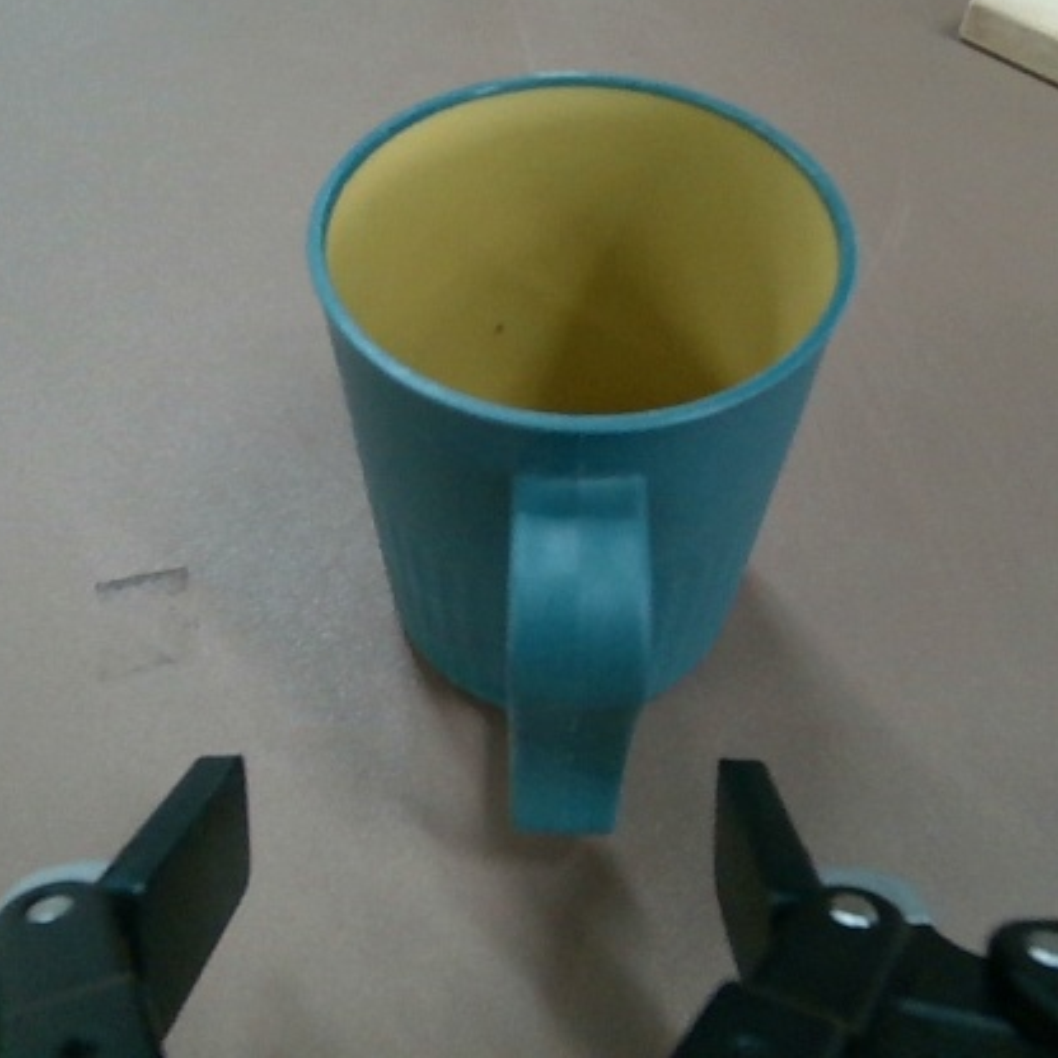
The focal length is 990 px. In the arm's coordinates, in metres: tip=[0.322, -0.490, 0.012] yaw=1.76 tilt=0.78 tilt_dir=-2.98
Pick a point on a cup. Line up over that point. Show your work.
Cup: at (586, 499)
Spot straight below the gripper: (484, 873)
Error right in the image ≈ 0.015 m
Error up in the image ≈ 0.021 m
Image right, in the arm's axes = (cos(yaw), sin(yaw)) = (cos(1.76), sin(1.76)) = (-0.188, 0.982)
Image up, in the arm's axes = (-sin(yaw), cos(yaw)) = (-0.982, -0.188)
Move = error right · image right + error up · image up = 0.015 · (-0.188, 0.982) + 0.021 · (-0.982, -0.188) = (-0.023, 0.011) m
Goal = tip + move = (0.322, -0.490) + (-0.023, 0.011) = (0.299, -0.479) m
Length of the move = √((-0.023)² + 0.011²) = 0.025 m
Lined up already (within 0.02 m)? 0.025 ≥ 0.02, so no
